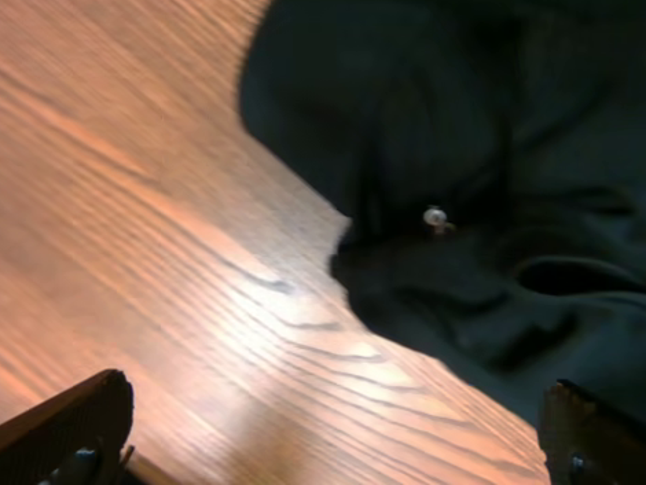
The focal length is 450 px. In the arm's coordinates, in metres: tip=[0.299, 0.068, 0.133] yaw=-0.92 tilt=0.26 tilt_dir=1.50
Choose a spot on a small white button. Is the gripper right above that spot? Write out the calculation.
Small white button: pixel (436, 217)
Going straight down, the gripper lands at: (390, 228)
Gap right in the image ≈ 0.023 m
Gap up in the image ≈ 0.007 m
Image right, in the arm's axes = (cos(yaw), sin(yaw)) = (cos(-0.92), sin(-0.92)) = (0.606, -0.796)
Image up, in the arm's axes = (-sin(yaw), cos(yaw)) = (0.796, 0.606)
Move = gap right * image right + gap up * image up = 0.023 * (0.606, -0.796) + 0.007 * (0.796, 0.606) = (0.020, -0.014) m
New position = tip + move = (0.299, 0.068) + (0.020, -0.014) = (0.319, 0.054) m
Distance to move = sqrt(0.020^2 + (-0.014)^2) = 0.024 m
Lined up (within 0.02 m)? 0.024 >= 0.02, so no
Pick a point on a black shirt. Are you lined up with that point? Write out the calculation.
Black shirt: pixel (558, 169)
Going straight down, the gripper lands at: (390, 228)
Gap right in the image ≈ 0.075 m
Gap up in the image ≈ 0.033 m
Image right, in the arm's axes = (cos(yaw), sin(yaw)) = (cos(-0.92), sin(-0.92)) = (0.606, -0.796)
Image up, in the arm's axes = (-sin(yaw), cos(yaw)) = (0.796, 0.606)
Move = gap right * image right + gap up * image up = 0.075 * (0.606, -0.796) + 0.033 * (0.796, 0.606) = (0.072, -0.040) m
New position = tip + move = (0.299, 0.068) + (0.072, -0.040) = (0.371, 0.028) m
Distance to move = sqrt(0.072^2 + (-0.040)^2) = 0.082 m
Lined up (within 0.02 m)? 0.082 >= 0.02, so no
